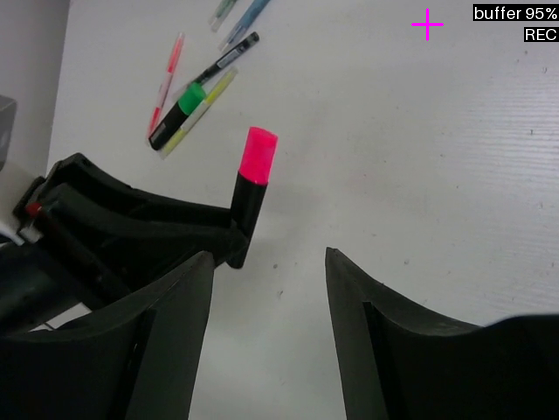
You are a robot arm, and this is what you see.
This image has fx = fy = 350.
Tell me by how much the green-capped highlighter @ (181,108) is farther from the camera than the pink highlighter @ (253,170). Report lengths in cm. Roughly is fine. Approximately 18 cm.
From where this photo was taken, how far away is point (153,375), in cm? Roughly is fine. Approximately 8 cm.
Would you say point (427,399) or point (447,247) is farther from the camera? Point (447,247).
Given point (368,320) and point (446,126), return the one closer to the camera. Point (368,320).
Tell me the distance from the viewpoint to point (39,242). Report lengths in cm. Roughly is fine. Approximately 19 cm.
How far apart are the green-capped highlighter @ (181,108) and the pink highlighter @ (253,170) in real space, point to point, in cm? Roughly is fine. Approximately 23 cm.
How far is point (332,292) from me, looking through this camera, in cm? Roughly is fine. Approximately 13 cm.
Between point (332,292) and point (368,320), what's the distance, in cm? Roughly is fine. Approximately 5 cm.
